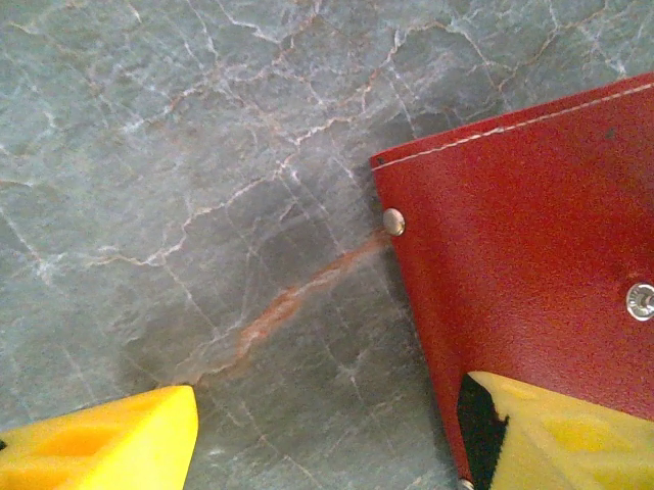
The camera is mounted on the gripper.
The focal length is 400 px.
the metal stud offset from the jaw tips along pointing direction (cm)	1.3
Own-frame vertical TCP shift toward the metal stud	up
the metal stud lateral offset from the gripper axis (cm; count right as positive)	7.5
